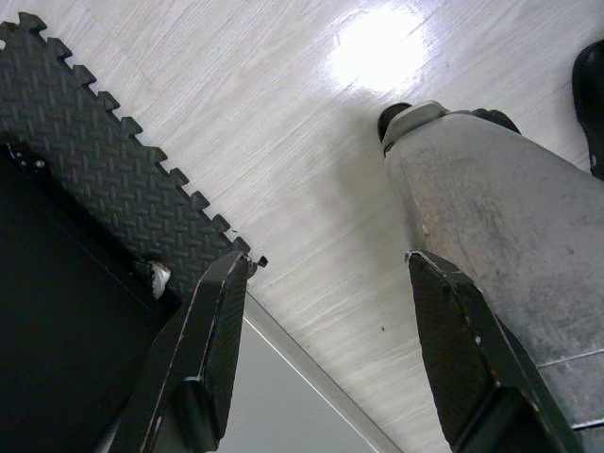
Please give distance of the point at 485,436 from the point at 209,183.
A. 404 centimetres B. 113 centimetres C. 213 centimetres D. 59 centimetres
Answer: D
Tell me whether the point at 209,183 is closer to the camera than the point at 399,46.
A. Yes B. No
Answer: B
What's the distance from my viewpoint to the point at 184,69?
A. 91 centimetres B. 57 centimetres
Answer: B
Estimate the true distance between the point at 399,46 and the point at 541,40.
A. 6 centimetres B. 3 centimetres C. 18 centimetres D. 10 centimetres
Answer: C
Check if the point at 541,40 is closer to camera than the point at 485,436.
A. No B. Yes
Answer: A
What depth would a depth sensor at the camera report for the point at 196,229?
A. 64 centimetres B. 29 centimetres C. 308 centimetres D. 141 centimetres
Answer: A
